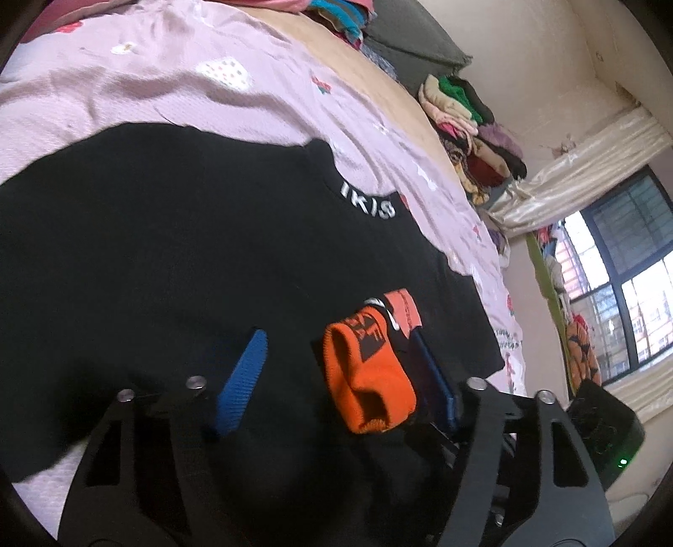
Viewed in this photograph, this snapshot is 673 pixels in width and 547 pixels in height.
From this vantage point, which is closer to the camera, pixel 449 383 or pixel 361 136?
pixel 449 383

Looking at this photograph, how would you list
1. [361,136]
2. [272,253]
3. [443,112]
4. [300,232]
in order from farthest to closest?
[443,112] → [361,136] → [300,232] → [272,253]

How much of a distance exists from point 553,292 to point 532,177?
979mm

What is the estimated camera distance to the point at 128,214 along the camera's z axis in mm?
92

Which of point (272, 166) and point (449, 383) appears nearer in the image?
point (449, 383)

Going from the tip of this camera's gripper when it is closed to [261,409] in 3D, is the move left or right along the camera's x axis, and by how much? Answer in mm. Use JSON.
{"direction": "left", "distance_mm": 36}

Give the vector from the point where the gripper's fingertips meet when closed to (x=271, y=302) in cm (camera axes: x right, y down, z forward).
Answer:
(-3.5, -1.6, 0.7)

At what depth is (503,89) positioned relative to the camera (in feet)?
5.074

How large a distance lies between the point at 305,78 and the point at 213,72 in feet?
0.598

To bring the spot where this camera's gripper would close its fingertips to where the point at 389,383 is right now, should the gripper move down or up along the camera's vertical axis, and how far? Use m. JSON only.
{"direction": "down", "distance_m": 0.038}

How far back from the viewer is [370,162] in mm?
331

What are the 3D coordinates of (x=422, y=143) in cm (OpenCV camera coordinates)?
(30.2, -43.9, 80.1)

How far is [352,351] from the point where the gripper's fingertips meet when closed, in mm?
21

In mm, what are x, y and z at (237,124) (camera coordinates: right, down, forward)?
(-81, -118, 179)

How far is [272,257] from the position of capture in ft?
0.487

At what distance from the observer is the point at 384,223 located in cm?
26.4

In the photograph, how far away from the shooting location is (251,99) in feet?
0.622

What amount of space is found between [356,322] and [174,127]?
0.551 ft

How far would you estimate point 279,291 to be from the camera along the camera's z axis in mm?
143

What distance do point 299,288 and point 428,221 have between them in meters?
0.322

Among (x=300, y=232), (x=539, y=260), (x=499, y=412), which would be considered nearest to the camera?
(x=499, y=412)

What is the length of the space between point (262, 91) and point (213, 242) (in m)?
0.171

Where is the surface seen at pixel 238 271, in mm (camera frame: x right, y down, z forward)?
(-51, 1, 129)

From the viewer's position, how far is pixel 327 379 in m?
0.143

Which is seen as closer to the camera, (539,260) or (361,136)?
(361,136)

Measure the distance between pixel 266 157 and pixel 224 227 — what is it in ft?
0.236

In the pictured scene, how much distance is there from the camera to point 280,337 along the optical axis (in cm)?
13.3
